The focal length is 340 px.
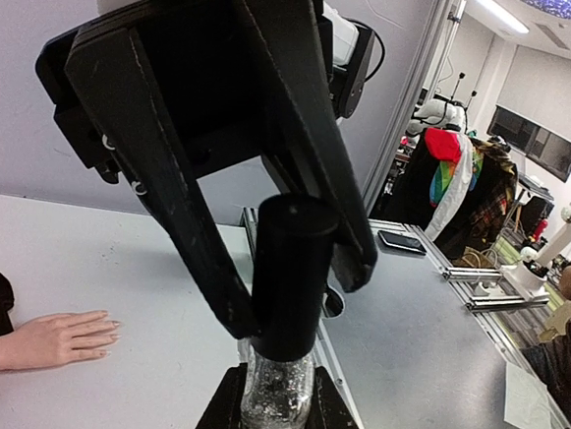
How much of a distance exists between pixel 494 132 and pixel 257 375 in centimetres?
623.3

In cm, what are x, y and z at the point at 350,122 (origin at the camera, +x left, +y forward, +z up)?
(-15.1, 74.6, 21.2)

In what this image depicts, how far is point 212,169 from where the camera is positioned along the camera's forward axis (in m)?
0.124

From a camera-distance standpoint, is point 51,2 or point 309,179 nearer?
point 309,179

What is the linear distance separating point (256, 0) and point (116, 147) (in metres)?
0.049

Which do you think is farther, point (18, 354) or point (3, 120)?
point (3, 120)

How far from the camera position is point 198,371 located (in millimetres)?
429

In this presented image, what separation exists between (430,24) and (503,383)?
804 mm

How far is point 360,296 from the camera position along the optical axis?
0.668m

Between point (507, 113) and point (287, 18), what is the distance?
20.200ft

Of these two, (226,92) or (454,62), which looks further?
(454,62)

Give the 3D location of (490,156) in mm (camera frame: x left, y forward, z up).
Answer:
(-927, 1302, 254)

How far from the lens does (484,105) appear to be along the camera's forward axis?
4831mm

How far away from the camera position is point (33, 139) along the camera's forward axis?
1.903 ft

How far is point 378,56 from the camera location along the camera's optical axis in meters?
0.673

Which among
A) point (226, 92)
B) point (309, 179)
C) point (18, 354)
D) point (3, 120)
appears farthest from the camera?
point (3, 120)

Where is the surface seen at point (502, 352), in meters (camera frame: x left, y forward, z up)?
(-0.496, 0.610, -0.316)

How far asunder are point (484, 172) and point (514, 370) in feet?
3.428

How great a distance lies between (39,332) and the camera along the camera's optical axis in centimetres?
34.9

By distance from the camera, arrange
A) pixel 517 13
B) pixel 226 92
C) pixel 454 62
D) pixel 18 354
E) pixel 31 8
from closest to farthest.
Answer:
pixel 226 92, pixel 18 354, pixel 31 8, pixel 517 13, pixel 454 62

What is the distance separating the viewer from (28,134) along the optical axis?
571 mm

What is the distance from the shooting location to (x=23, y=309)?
15.55 inches

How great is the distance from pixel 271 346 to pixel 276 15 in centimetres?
7.8
